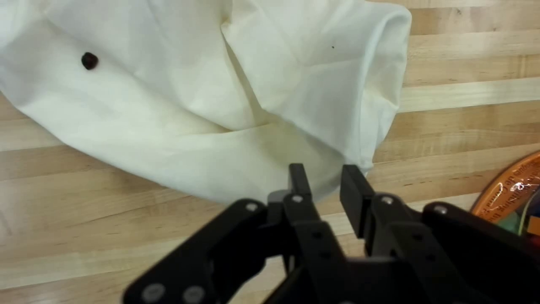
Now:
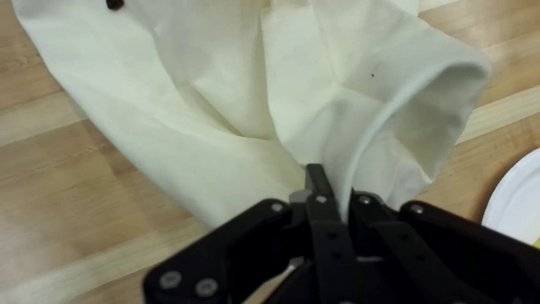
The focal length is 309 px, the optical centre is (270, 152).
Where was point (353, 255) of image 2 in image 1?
on the gripper
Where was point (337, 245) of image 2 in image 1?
on the gripper
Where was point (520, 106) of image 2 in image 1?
hidden
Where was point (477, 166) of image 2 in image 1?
hidden
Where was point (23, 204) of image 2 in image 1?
out of view
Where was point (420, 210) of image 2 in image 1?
on the gripper
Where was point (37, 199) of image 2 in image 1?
out of view
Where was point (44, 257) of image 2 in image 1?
out of view
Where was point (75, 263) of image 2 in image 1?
out of view
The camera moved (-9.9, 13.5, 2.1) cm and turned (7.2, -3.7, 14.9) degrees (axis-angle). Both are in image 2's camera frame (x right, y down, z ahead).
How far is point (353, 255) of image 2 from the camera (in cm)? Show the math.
Match in image 1: it moves with the camera, so can't triangulate
Depth ≈ 8.8 cm
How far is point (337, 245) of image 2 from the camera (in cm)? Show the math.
Match in image 1: it moves with the camera, so can't triangulate
Depth ≈ 9.1 cm
